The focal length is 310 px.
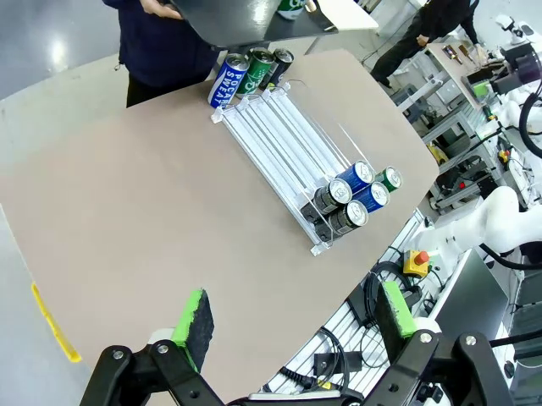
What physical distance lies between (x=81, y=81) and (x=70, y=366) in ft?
5.017

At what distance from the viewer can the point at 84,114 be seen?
142.2 cm

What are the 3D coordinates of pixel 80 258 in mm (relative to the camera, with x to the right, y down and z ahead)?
(-317, 86, 438)

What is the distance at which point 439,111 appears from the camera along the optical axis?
3.010 metres

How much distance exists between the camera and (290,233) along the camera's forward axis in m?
0.635

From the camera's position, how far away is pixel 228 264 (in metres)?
0.552

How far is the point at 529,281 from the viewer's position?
8.425 feet

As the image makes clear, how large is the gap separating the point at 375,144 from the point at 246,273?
1.909ft

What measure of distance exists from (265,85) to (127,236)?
497 millimetres

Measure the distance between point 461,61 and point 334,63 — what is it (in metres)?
1.875

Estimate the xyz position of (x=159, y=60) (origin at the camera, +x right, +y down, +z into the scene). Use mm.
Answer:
(-272, -360, 661)

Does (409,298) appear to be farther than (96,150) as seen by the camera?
Yes

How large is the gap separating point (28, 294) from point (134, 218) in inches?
38.06

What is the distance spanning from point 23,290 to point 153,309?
99.8cm

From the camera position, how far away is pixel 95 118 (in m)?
1.442

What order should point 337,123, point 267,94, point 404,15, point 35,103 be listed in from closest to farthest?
point 267,94, point 337,123, point 35,103, point 404,15

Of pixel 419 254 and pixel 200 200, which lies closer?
pixel 200 200

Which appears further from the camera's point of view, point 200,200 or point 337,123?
point 337,123

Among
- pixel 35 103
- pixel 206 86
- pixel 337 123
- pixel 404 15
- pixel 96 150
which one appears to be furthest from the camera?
pixel 404 15

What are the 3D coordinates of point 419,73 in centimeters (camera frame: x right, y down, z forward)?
(179.2, -161.1, 314.8)

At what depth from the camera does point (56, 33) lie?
4.888 ft

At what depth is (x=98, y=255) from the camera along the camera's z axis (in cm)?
45.6

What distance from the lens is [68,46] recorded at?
1.503 m
